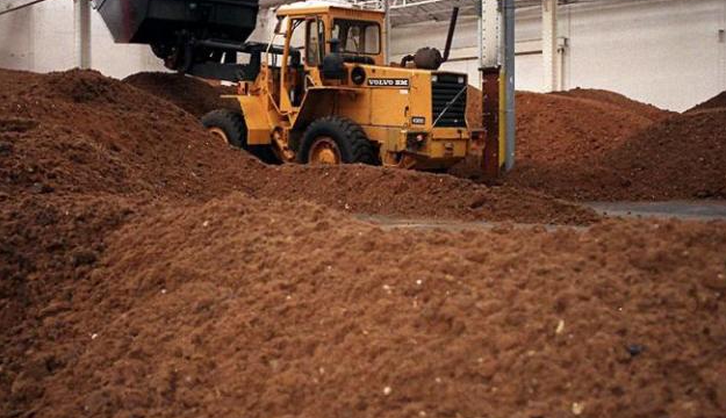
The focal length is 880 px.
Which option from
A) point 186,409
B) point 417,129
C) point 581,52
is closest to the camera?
point 186,409

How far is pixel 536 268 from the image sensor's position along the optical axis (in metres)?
3.79

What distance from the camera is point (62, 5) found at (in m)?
28.6

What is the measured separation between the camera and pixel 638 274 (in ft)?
12.1

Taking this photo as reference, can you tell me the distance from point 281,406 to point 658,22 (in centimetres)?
2639

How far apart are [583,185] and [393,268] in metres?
8.94

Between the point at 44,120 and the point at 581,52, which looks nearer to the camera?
the point at 44,120

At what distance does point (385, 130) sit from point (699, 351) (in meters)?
8.35

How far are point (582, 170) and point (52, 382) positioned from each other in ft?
33.1

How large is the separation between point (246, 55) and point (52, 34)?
14.3 metres

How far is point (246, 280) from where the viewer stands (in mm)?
4195

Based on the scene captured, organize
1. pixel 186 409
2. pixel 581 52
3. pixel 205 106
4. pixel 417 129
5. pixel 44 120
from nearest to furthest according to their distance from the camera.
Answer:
pixel 186 409
pixel 44 120
pixel 417 129
pixel 205 106
pixel 581 52

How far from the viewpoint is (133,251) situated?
4710 millimetres

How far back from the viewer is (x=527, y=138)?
56.0ft

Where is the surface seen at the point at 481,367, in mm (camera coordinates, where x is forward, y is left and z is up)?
(3217, -426, -574)

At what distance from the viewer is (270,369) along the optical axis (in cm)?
354

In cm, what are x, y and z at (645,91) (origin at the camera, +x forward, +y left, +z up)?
(2746, -856, 359)

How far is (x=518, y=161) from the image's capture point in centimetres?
1354

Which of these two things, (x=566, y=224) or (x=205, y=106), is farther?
(x=205, y=106)

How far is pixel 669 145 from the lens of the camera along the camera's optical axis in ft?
42.8

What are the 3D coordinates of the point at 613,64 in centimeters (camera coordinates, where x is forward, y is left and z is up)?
(2813, -781, 452)

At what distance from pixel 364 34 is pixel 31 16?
1966 cm
